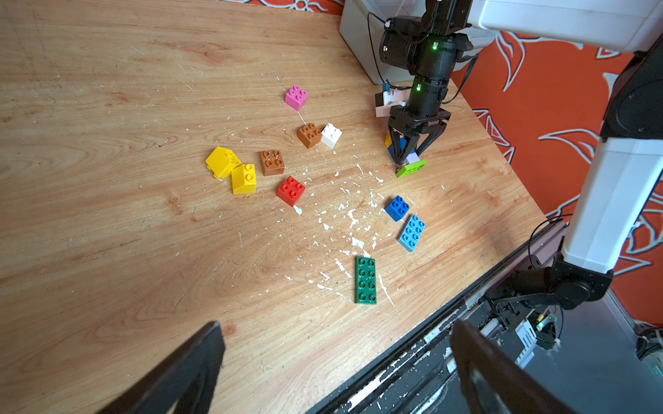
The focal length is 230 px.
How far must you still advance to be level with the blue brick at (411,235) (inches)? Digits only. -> 11.2
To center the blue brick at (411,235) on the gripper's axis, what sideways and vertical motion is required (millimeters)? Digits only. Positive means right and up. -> +138, -153
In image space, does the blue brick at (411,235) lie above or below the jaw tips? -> above
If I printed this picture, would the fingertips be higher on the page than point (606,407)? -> yes
